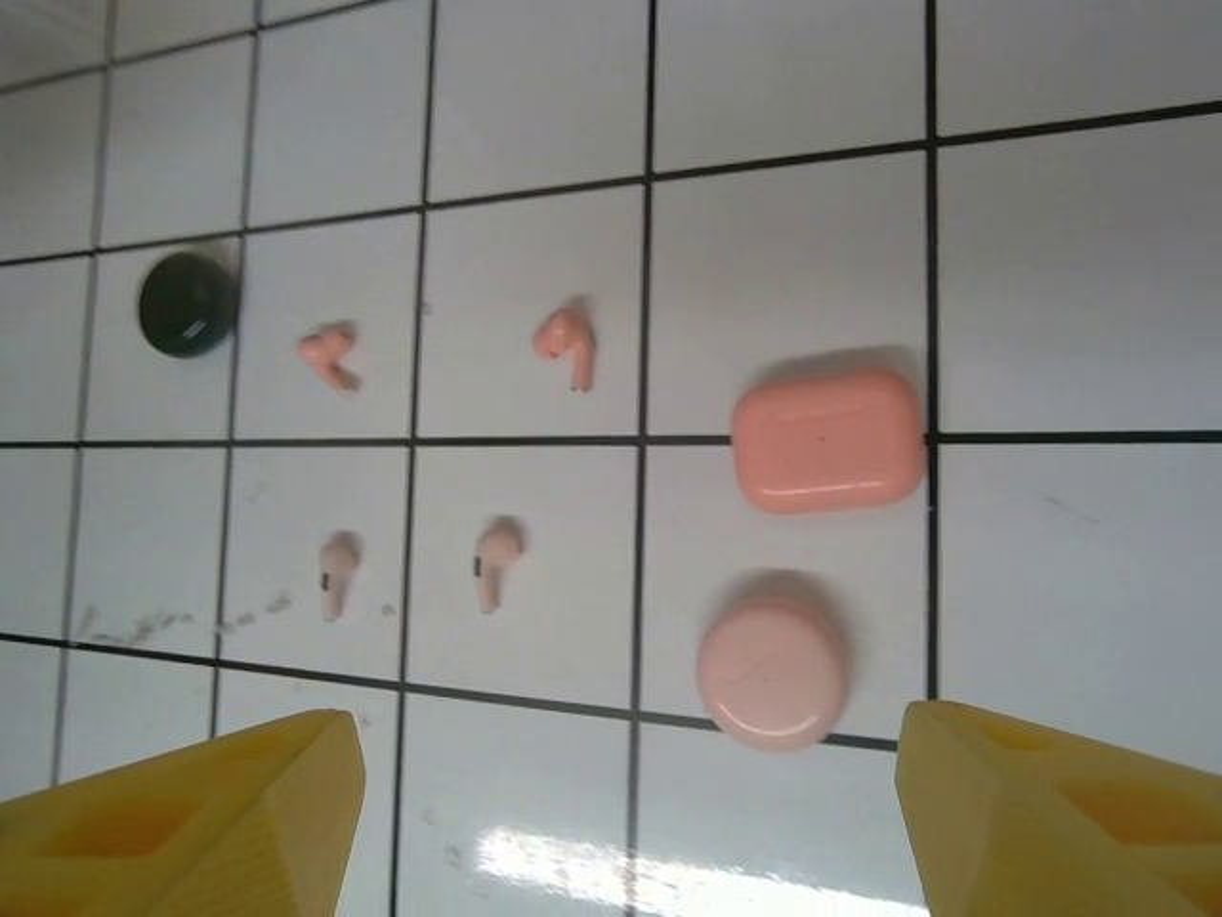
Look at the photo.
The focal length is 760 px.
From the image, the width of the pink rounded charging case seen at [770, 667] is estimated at 5 cm.
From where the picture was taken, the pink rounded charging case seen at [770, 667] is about 24 cm away.
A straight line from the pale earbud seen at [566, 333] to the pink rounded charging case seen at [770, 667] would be 14 cm long.
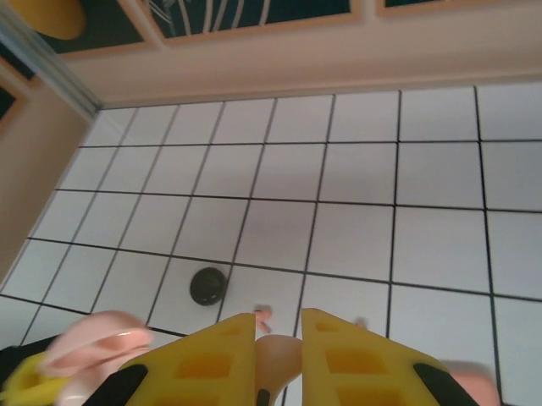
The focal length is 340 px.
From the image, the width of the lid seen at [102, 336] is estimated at 2 cm.
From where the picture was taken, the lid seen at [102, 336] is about 14 cm away.
